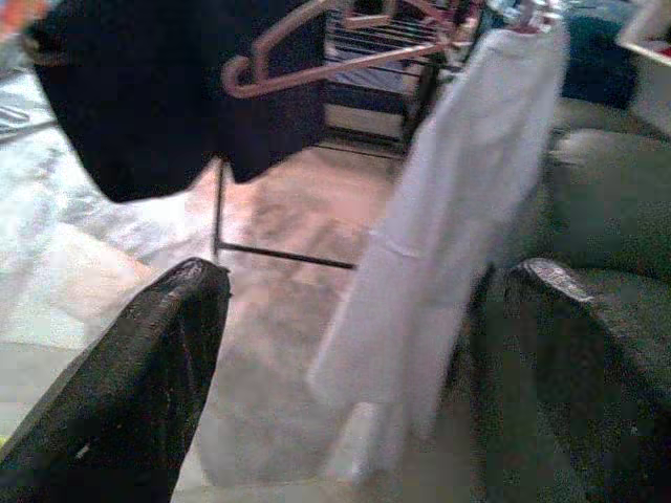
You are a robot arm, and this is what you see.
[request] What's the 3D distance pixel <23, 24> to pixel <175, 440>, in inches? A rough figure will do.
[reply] 15 inches
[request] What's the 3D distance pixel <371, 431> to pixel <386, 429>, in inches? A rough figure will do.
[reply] 1 inch
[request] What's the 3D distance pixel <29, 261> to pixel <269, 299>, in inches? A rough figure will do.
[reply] 23 inches
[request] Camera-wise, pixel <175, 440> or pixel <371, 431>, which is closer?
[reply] pixel <175, 440>
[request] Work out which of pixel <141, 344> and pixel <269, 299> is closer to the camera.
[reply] pixel <141, 344>
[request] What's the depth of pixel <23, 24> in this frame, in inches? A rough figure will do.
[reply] 13 inches
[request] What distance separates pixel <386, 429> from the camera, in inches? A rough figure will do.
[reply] 28 inches
